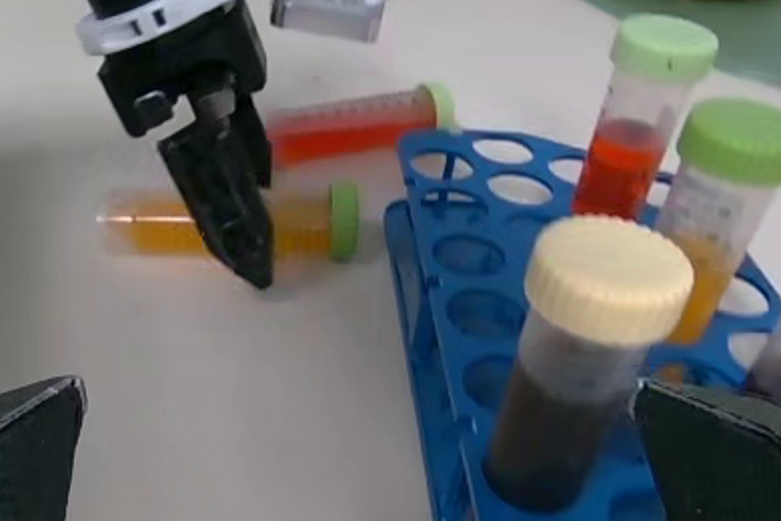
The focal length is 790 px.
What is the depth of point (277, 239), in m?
0.355
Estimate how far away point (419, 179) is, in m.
0.325
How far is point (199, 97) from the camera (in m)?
0.299
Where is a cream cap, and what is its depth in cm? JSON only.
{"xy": [607, 279], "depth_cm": 16.1}
